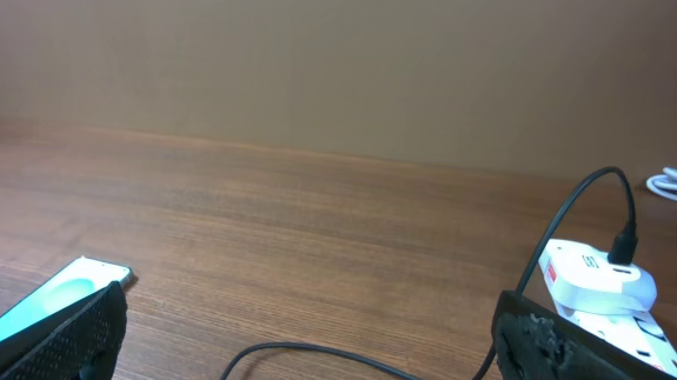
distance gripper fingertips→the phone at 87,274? 34.4 centimetres
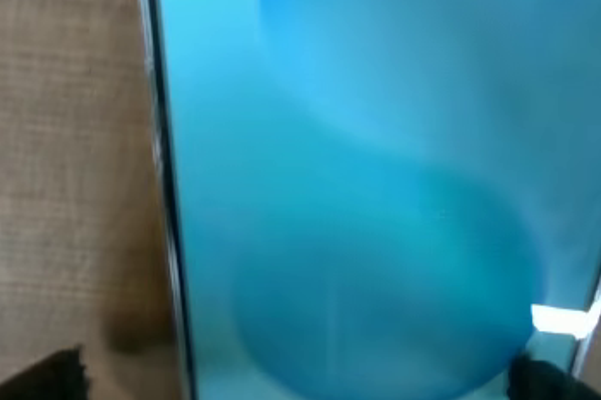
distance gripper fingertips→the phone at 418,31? 6.1 centimetres
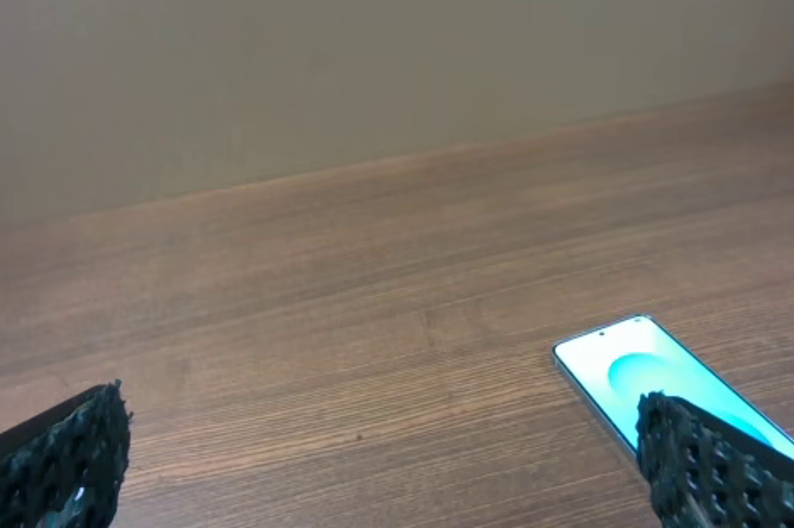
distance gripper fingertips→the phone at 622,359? 26.4 centimetres
